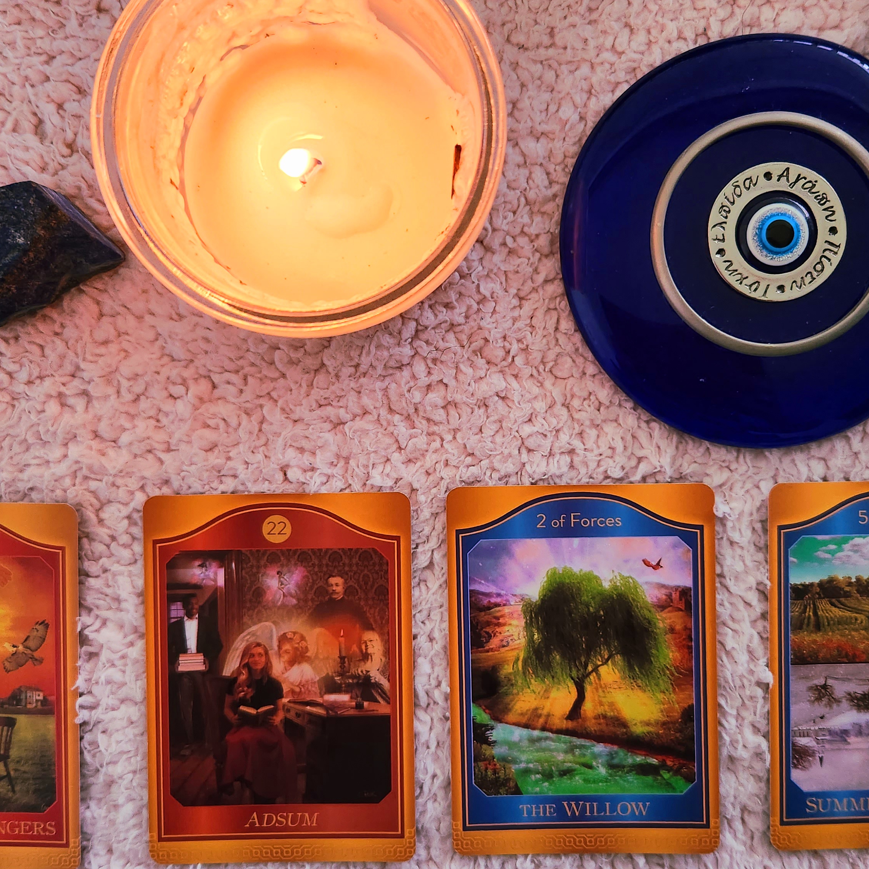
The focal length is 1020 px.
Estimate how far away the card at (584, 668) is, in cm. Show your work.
Opposite edges: (582, 487), (582, 852)
Physical size ≈ 9.7 cm
Apparent size = 852 − 487 = 365 px
Depth = focal length × physical size / apparent size = 1020 × 9.7 / 365 = 27.1 cm
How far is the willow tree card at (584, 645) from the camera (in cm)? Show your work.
Opposite edges: (581, 486), (581, 852)
Physical size ≈ 9.7 cm
Apparent size = 852 − 486 = 366 px
Depth = focal length × physical size / apparent size = 1020 × 9.7 / 366 = 27.0 cm
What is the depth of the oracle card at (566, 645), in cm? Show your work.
Opposite edges: (582, 486), (582, 852)
Physical size ≈ 9.7 cm
Apparent size = 852 − 486 = 366 px
Depth = focal length × physical size / apparent size = 1020 × 9.7 / 366 = 27.0 cm
